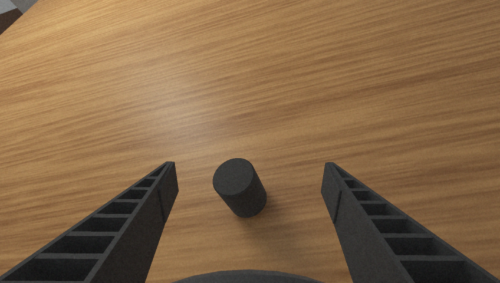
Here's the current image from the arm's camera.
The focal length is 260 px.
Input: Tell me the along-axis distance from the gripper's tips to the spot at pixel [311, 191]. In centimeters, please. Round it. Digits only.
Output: 3
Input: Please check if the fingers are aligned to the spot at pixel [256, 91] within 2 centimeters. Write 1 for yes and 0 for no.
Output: 1
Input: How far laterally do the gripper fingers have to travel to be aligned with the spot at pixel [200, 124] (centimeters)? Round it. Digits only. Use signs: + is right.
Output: -4
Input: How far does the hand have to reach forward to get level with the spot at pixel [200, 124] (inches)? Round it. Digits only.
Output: 4
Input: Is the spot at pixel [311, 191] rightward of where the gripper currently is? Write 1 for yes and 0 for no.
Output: 1
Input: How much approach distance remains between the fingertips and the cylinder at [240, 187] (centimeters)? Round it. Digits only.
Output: 1
